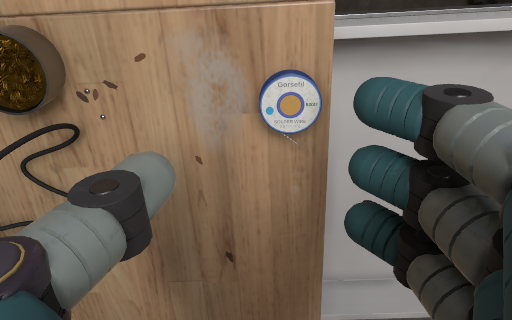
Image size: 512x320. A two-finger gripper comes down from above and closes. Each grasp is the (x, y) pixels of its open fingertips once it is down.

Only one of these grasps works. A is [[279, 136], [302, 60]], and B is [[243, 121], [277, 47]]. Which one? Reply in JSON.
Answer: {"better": "A", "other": "slips"}

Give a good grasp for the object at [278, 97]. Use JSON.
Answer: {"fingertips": [[248, 110], [331, 90]]}

